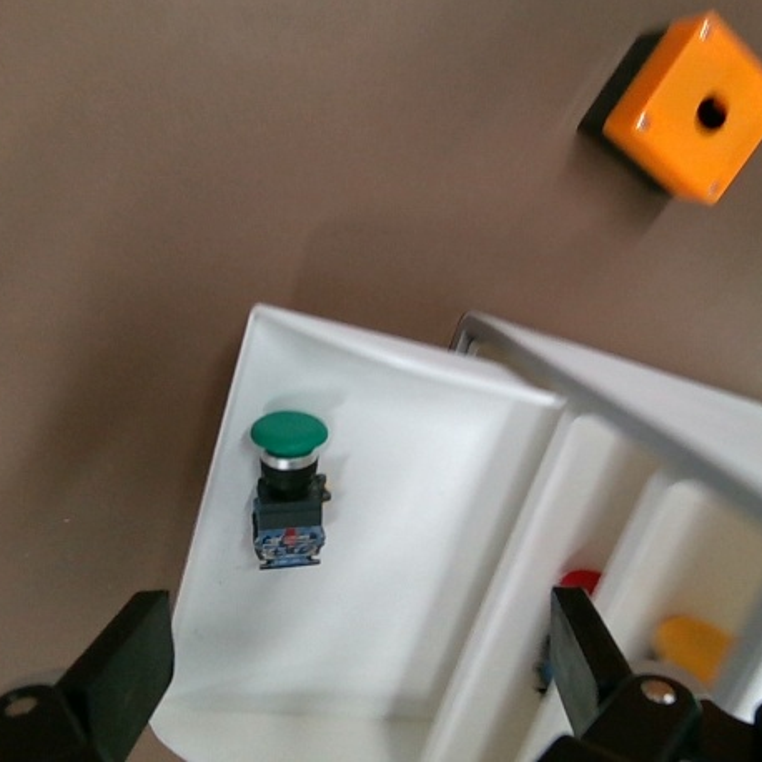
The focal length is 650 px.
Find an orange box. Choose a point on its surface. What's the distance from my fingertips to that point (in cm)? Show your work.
Where the fingertips would meet: pixel (362, 599), depth ≈ 16.4 cm
Orange box: pixel (702, 103), depth ≈ 37.0 cm
Ahead = object depth - fingertip depth = 37.0 - 16.4 = 20.6 cm
Right of the fingertips ≈ 18.4 cm
Down from the fingertips ≈ -21.1 cm
Straight-line distance = √(ahead² + right² + down²) = √(20.6² + 18.4² + (-21.1)²) = 34.8 cm
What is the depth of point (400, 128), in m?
0.39
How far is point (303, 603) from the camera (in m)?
0.38
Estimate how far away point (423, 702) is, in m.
0.43
